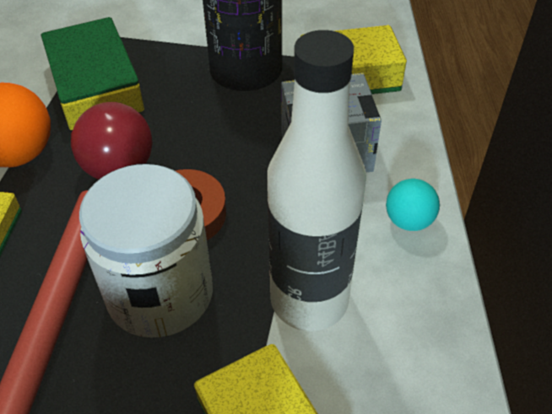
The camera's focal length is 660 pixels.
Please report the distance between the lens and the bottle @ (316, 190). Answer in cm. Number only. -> 37.6
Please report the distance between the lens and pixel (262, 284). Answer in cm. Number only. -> 51.5
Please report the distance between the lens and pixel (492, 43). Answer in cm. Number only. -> 220.3
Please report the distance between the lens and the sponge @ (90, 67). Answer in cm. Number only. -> 62.7
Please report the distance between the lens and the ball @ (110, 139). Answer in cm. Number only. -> 53.5
